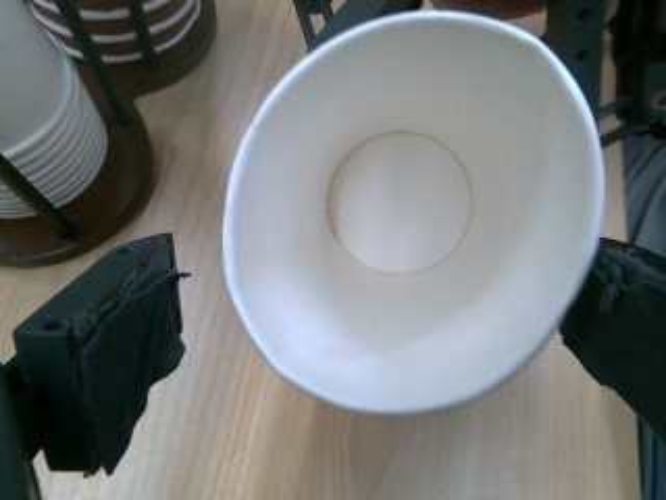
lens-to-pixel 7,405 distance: 5.6 centimeters
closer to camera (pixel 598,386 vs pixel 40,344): pixel 40,344
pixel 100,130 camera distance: 21.1 centimeters
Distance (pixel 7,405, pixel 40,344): 0.8 centimeters
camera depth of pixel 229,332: 20.7 centimeters
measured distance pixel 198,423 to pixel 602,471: 18.3 centimeters
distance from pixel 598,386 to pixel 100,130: 26.9 centimeters
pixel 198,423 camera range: 19.2 centimeters
